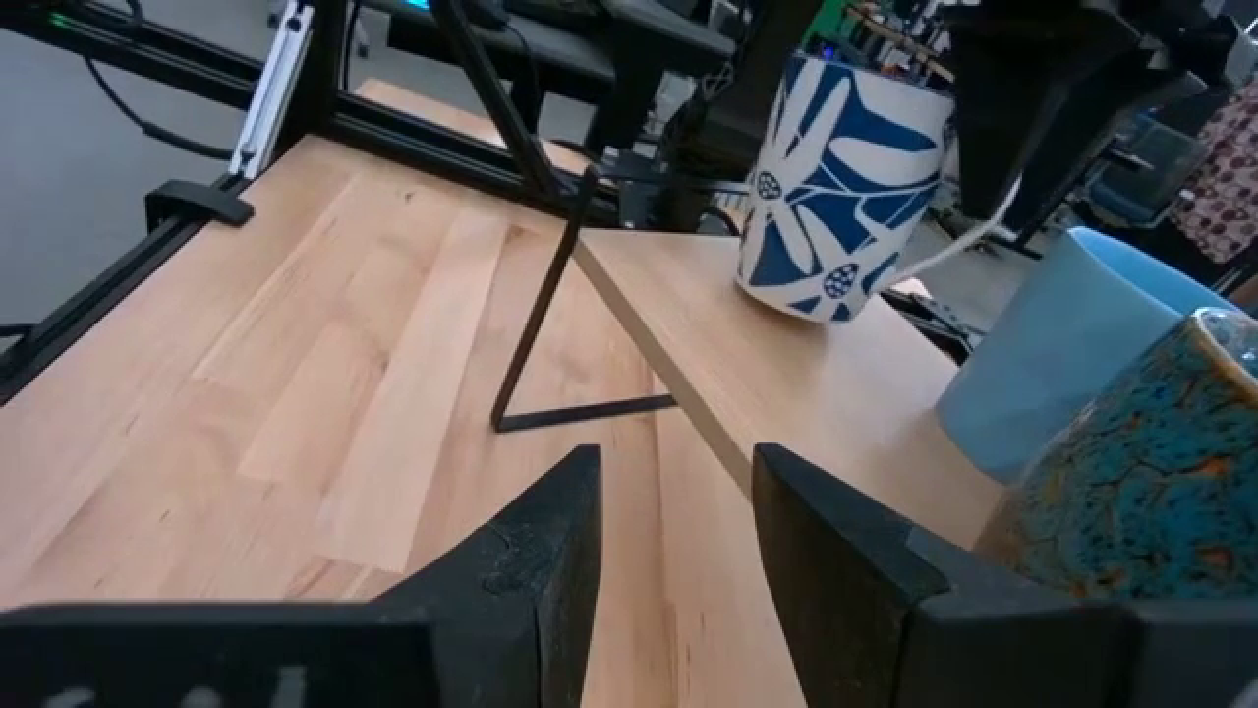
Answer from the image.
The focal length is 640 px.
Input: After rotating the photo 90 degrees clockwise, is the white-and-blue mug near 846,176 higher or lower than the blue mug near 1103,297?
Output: higher
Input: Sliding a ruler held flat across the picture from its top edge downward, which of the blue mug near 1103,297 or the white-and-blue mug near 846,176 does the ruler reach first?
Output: the white-and-blue mug
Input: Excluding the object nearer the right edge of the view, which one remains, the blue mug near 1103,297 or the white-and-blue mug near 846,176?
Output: the white-and-blue mug
